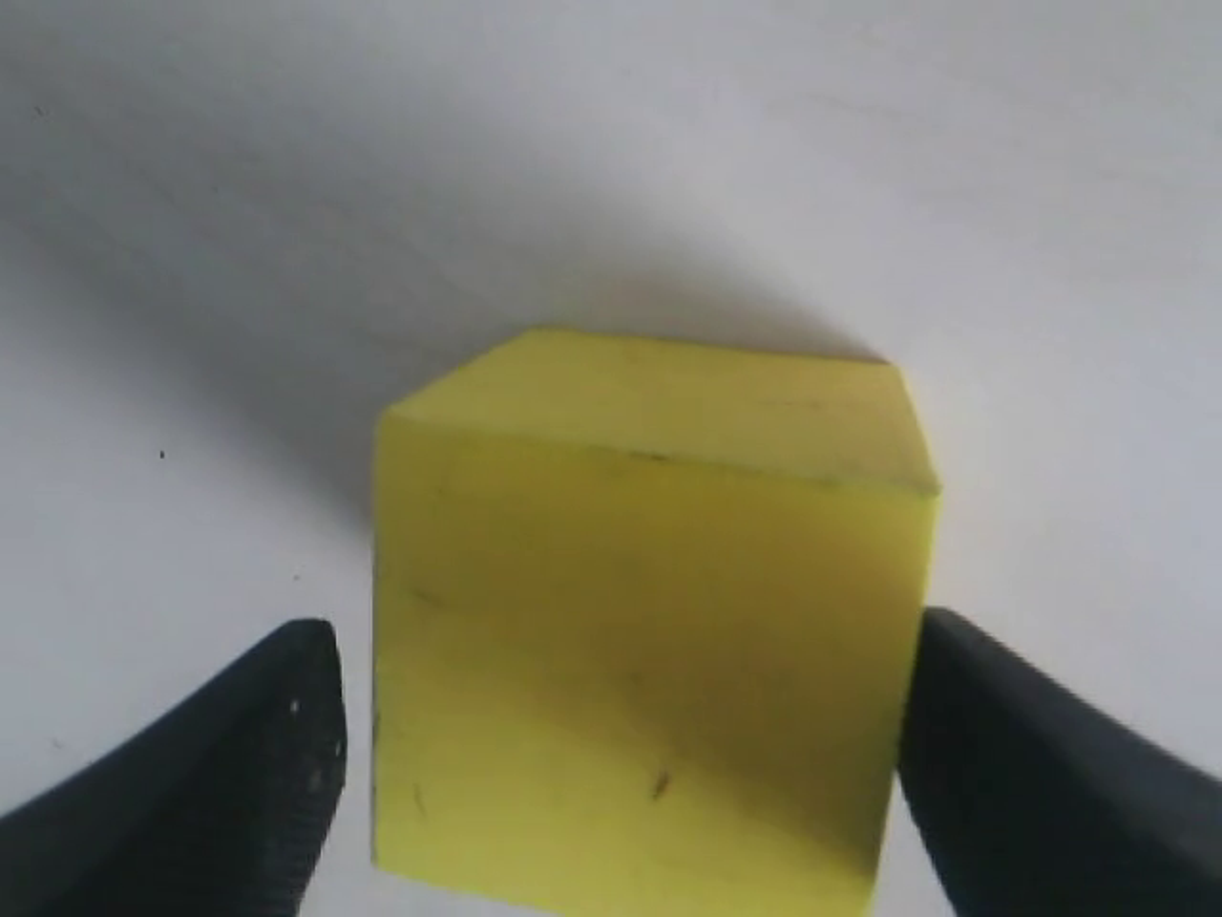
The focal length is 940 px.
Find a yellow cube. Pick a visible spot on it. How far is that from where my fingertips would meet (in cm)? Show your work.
Where the fingertips would meet: pixel (620, 684), depth ≈ 12.0 cm
Yellow cube: pixel (655, 545), depth ≈ 9.9 cm
Ahead = object depth − fingertip depth = 9.9 − 12.0 = -2.1 cm
Right of the fingertips ≈ 0.3 cm
Down from the fingertips ≈ -2.1 cm
Distance = √(ahead² + right² + down²) = √((-2.1)² + 0.3² + (-2.1)²) = 3.0 cm
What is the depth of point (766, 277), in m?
0.151
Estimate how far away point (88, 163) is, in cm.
17.2
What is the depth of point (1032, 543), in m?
0.152
